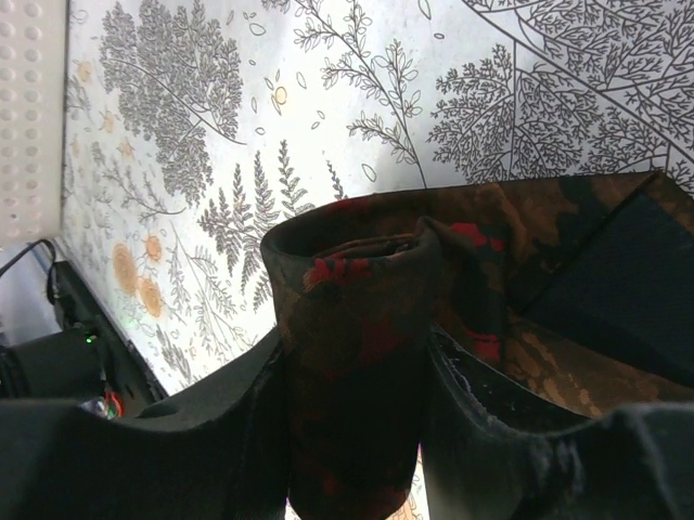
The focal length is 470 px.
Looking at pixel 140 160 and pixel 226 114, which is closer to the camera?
pixel 226 114

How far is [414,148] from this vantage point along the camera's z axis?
0.543ft

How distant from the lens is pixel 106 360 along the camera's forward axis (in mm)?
378

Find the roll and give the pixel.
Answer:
[359, 325]

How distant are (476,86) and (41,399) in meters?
0.373

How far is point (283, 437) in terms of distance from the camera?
0.101 m

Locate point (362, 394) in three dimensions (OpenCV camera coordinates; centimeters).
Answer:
(0.4, 3.1, 10.6)

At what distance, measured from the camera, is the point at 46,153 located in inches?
14.94

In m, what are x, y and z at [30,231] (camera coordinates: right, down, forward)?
(-0.272, -0.025, 0.410)

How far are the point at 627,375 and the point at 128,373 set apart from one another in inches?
13.69

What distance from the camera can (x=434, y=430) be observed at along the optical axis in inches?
3.82

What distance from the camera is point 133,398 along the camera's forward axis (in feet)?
1.204

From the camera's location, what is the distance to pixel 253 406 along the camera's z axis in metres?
0.078

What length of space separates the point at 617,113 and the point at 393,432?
101 millimetres

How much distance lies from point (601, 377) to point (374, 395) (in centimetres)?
7.1

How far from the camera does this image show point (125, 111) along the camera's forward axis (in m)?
0.304

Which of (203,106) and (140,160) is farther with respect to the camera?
(140,160)

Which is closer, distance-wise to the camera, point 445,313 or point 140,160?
point 445,313
